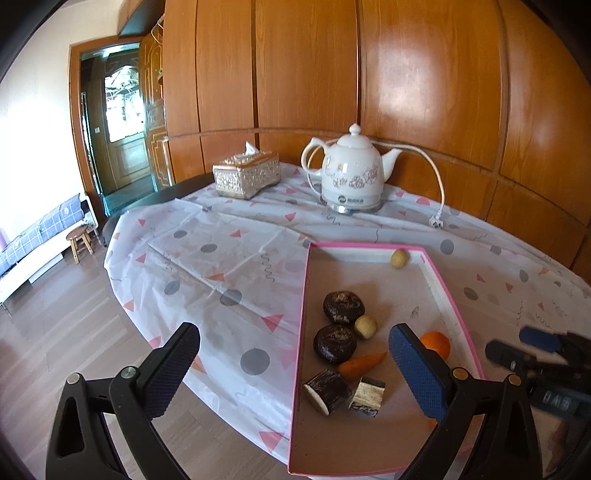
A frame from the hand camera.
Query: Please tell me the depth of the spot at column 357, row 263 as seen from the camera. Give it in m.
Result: Looks like 0.335 metres.
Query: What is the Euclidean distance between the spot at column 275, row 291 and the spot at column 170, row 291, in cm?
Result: The distance is about 15.6 centimetres.
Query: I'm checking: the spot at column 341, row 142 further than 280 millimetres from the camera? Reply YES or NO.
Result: YES
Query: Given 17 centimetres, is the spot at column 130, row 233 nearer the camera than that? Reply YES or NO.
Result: NO
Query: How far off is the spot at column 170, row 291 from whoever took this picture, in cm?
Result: Close to 29.5 centimetres.
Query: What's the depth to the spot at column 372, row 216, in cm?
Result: It's 45.0 centimetres away.
